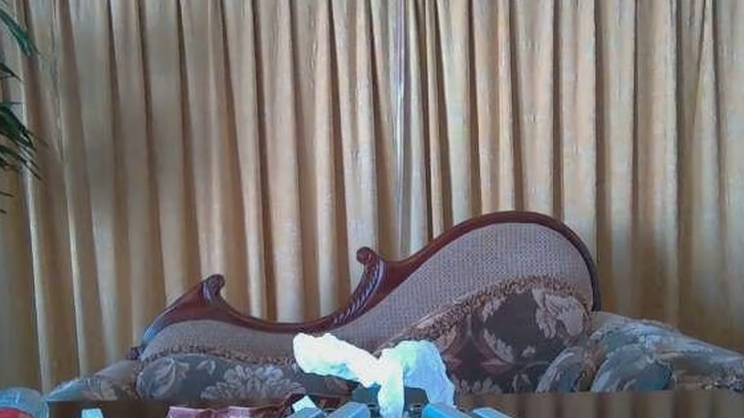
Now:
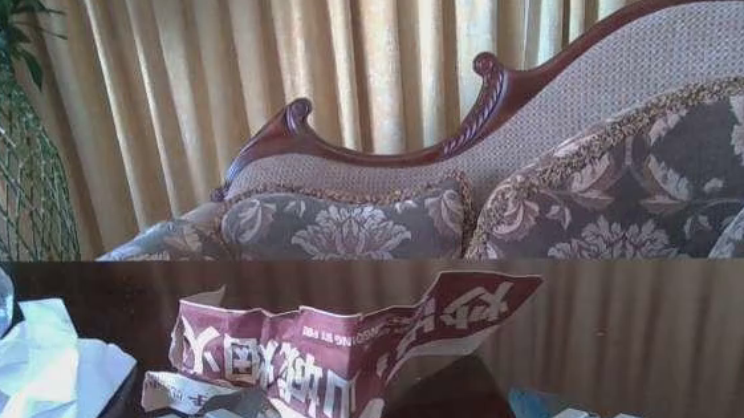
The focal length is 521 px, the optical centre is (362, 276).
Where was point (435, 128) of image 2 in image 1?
[329, 301]
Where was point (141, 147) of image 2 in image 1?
[57, 308]
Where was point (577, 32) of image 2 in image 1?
[438, 233]
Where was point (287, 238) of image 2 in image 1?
[197, 393]
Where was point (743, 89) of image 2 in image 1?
[539, 284]
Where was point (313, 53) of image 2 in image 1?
[228, 236]
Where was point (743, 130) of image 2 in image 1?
[542, 313]
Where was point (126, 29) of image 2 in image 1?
[61, 207]
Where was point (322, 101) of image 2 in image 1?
[234, 276]
